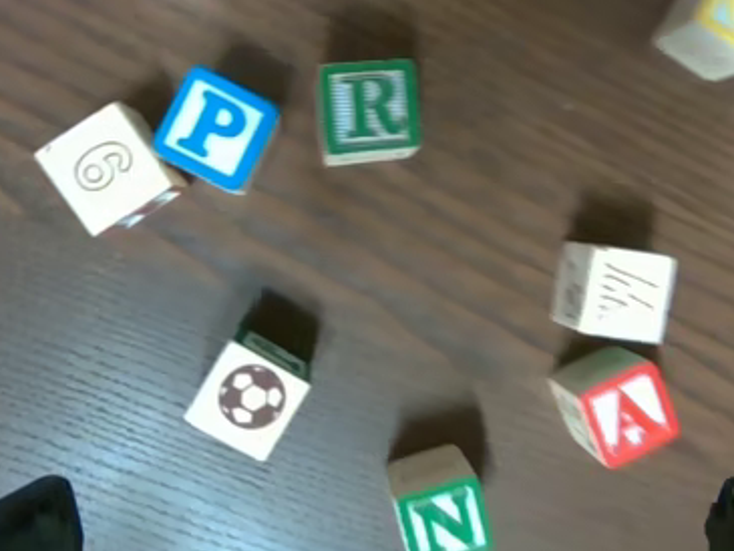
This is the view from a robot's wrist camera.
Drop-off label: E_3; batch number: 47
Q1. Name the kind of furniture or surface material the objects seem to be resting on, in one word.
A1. Wood

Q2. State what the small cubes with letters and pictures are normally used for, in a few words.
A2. Children's play and learning letters

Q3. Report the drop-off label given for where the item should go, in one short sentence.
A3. The drop-off label is E_3.

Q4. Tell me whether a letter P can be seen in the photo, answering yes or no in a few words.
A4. Yes, it's in blue.

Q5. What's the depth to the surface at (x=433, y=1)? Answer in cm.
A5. Maybe 23.3 centimetres.

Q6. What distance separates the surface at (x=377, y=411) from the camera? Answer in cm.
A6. About 24.5 centimetres.

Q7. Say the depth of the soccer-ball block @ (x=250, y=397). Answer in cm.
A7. Around 21.0 centimetres.

